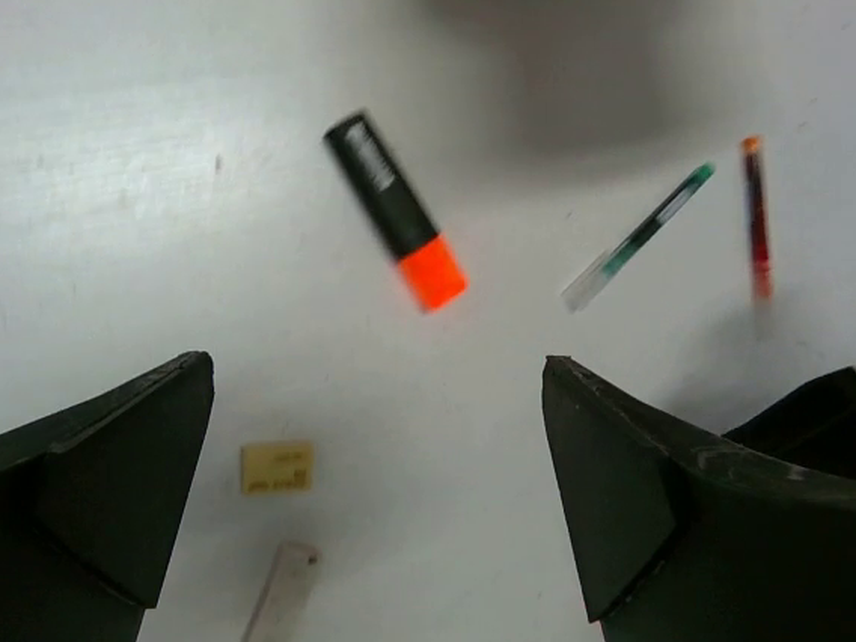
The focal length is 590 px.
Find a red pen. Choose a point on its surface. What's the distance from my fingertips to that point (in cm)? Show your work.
Where the fingertips would meet: pixel (374, 367), depth ~ 14.9 cm
Red pen: pixel (754, 220), depth ~ 41.0 cm
Ahead = object depth - fingertip depth = 41.0 - 14.9 = 26.1 cm
Right of the fingertips ~ 25.6 cm
Down from the fingertips ~ -7.3 cm
Distance = sqrt(ahead**2 + right**2 + down**2) = sqrt(26.1**2 + 25.6**2 + (-7.3)**2) = 37.3 cm
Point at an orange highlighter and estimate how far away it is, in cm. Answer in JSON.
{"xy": [395, 214], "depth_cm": 29.5}
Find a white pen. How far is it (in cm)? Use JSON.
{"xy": [636, 237], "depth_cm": 36.7}
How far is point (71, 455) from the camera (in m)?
0.087
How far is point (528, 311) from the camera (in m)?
0.343
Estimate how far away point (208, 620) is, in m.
0.279
